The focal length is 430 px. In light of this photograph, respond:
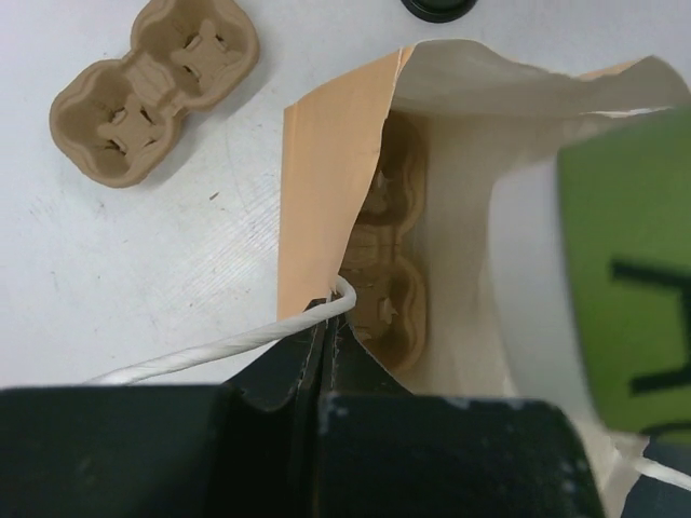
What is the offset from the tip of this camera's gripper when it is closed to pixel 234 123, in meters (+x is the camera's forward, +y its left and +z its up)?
(0.301, 0.111, 0.166)

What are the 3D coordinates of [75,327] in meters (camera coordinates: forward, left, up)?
(0.476, 0.304, -0.072)

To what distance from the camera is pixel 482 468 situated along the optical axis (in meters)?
0.03

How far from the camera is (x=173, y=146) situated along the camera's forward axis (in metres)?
0.41

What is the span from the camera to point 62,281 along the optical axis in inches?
18.50

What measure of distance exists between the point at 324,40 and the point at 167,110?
0.18 m

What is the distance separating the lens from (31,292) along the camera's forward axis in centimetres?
47.2

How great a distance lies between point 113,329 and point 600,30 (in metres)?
0.62

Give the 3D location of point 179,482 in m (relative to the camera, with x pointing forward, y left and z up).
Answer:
(0.029, 0.011, -0.015)

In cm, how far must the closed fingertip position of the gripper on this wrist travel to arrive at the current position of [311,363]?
6.0

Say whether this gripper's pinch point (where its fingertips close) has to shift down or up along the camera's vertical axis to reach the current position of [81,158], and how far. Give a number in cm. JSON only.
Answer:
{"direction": "up", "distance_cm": 11.8}

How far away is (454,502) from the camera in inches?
1.12

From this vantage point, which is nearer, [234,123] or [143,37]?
[143,37]

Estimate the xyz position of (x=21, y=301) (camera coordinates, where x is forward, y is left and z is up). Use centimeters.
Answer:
(47.3, 36.3, -4.3)

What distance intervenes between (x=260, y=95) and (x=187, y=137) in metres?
0.09

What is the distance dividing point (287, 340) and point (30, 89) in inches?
20.15

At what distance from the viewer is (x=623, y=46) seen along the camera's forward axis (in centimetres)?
44.0

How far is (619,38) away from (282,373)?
532 mm

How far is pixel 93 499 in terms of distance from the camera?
0.03 metres

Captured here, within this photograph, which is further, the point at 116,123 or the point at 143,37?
the point at 116,123

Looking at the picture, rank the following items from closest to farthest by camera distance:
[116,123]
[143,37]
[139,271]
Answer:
[143,37] < [116,123] < [139,271]

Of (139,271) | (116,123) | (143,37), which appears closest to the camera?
(143,37)

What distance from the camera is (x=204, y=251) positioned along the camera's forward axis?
1.529 feet

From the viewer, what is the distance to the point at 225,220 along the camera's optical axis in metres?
0.46

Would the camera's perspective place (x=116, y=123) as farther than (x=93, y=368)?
No

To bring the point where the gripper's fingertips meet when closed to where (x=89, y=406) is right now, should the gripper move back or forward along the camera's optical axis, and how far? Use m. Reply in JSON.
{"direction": "back", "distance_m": 0.117}

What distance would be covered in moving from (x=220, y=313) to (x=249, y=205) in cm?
12.4
